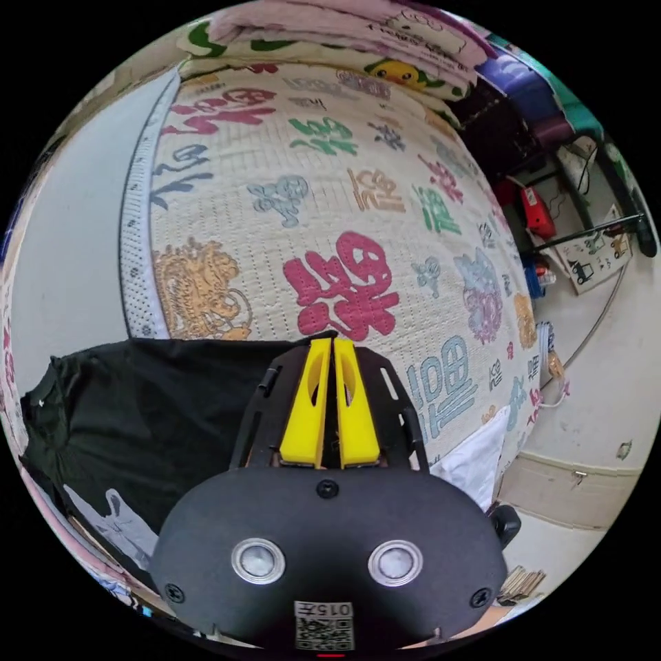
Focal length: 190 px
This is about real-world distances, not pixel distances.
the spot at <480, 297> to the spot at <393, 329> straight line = 32.1 centimeters.
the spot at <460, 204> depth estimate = 41.4 centimeters.
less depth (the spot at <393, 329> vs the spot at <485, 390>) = The spot at <393, 329>.
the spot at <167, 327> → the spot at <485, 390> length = 70.5 centimeters.
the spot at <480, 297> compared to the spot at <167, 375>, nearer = The spot at <167, 375>.
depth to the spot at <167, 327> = 19.9 centimeters.
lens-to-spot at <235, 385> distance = 22.8 centimeters.
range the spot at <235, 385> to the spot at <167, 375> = 9.4 centimeters.
